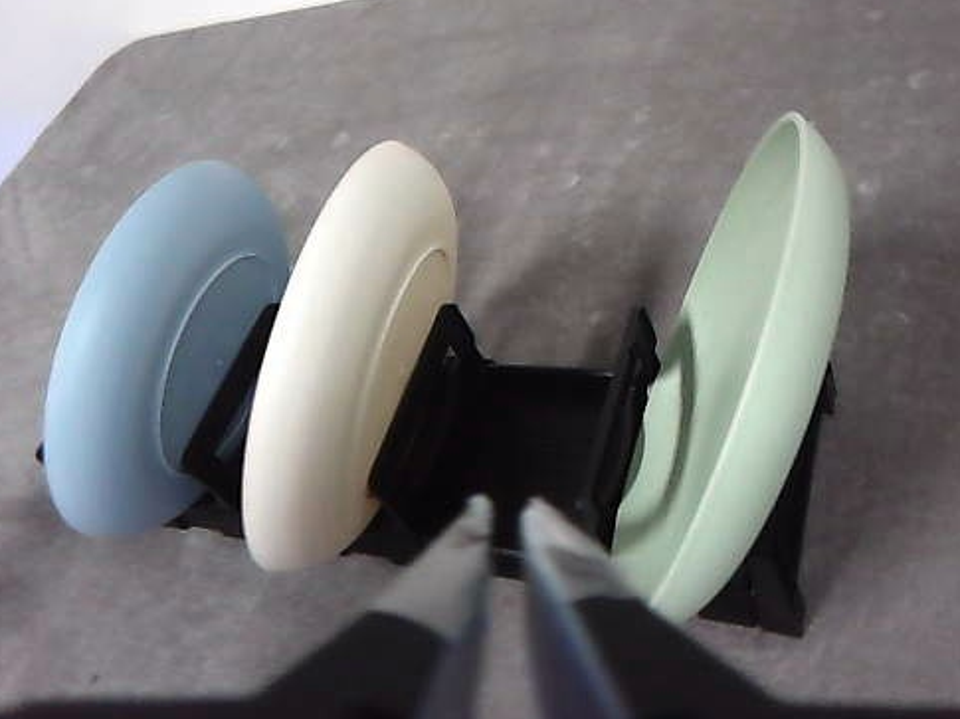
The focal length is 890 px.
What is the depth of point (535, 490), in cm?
44.7
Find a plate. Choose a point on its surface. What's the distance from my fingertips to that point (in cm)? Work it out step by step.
Where the fingertips would meet: at (507, 527), depth ≈ 13.4 cm
Plate: at (179, 284), depth ≈ 40.6 cm
Ahead = object depth − fingertip depth = 40.6 − 13.4 = 27.2 cm
Right of the fingertips ≈ -14.9 cm
Down from the fingertips ≈ -5.8 cm
Distance = √(ahead² + right² + down²) = √(27.2² + (-14.9)² + (-5.8)²) = 31.6 cm
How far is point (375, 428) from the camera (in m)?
0.38
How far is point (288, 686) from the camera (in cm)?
8.1
